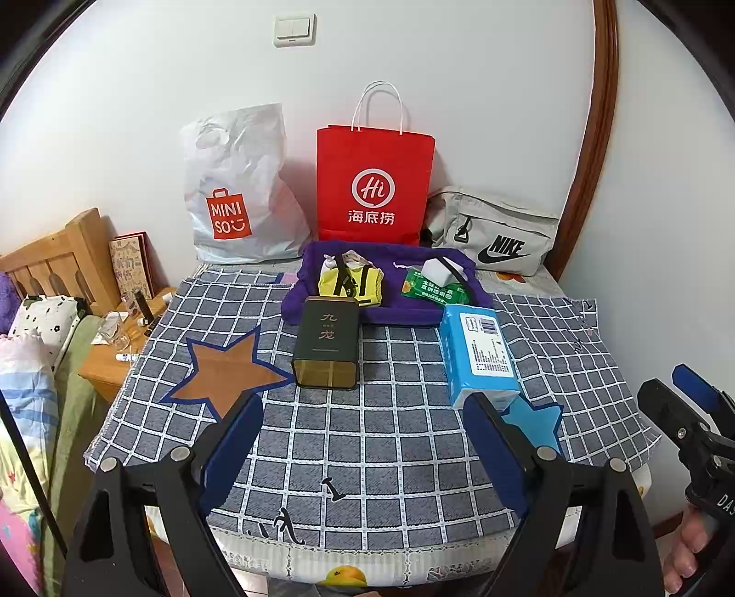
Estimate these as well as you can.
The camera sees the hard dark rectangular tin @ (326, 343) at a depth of 34.6 cm.
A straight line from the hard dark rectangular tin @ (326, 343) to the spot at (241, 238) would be 30.2 cm long.
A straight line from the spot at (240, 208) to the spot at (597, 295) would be 90.4 cm long.
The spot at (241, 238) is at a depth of 49.3 cm.
